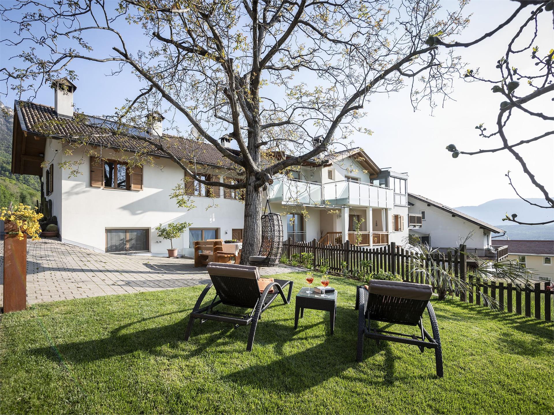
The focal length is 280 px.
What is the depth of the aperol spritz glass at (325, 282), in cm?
486.7
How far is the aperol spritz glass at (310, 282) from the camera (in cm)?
498.8
